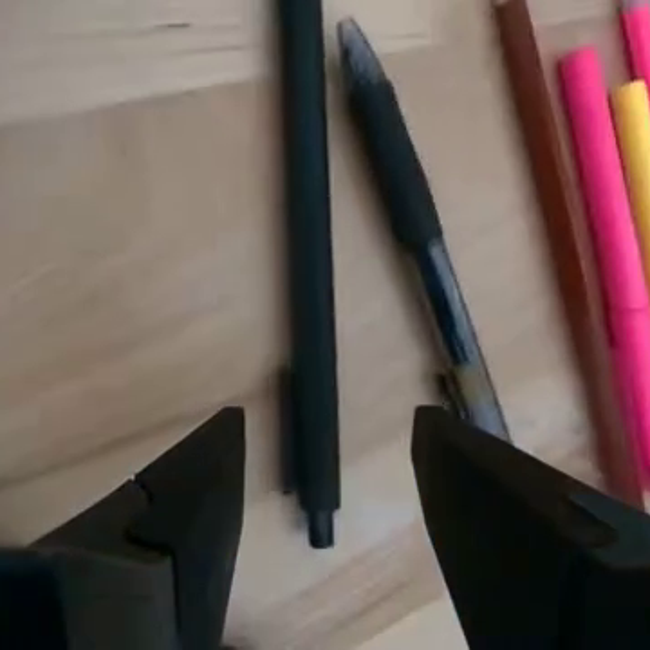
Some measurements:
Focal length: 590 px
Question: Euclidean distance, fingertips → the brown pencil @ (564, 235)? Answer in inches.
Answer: 3 in

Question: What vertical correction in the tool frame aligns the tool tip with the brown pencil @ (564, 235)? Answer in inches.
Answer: 1 in up

